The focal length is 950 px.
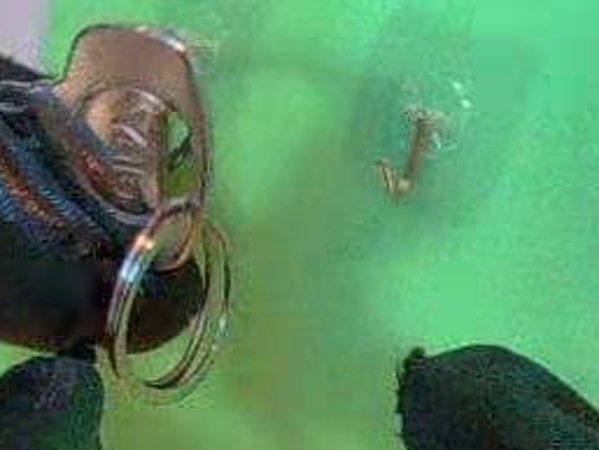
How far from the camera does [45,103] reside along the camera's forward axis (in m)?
0.109

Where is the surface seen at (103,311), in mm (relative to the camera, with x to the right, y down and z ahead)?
(-22, 10, 104)

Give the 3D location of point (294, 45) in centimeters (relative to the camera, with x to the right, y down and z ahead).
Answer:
(-0.3, -5.6, 30.1)

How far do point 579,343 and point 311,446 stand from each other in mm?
98

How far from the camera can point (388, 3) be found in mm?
279

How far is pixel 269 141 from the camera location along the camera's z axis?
309 millimetres

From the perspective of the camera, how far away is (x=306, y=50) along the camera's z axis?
0.978 ft

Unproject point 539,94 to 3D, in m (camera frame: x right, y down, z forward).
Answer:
(0.060, -0.033, 0.253)

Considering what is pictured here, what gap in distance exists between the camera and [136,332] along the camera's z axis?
0.357 ft

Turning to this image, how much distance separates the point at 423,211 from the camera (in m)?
0.275

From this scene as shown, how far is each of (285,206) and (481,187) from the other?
0.069 m

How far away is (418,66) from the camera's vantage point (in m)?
0.274

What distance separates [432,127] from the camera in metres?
0.272

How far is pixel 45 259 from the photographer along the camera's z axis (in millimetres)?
102
